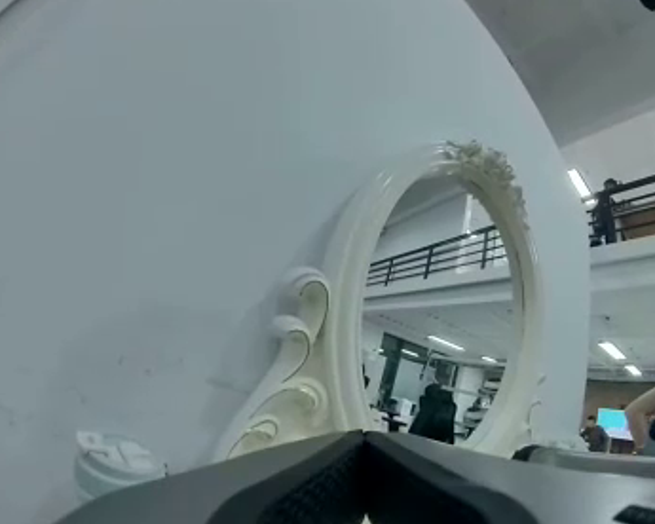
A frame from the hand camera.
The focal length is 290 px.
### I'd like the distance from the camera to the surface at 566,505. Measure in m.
About 0.037 metres.

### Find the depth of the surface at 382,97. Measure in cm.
About 55.3 centimetres.

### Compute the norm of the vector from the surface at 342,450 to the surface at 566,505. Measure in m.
About 0.072 metres.

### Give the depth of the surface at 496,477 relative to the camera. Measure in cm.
About 5.6 centimetres.

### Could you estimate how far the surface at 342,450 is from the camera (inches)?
About 3.5 inches.

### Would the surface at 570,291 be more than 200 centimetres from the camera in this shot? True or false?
False.

